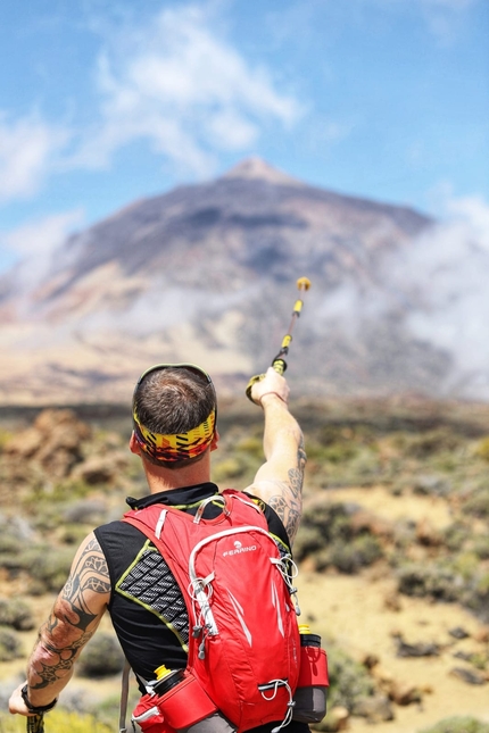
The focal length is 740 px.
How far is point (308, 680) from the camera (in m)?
1.81
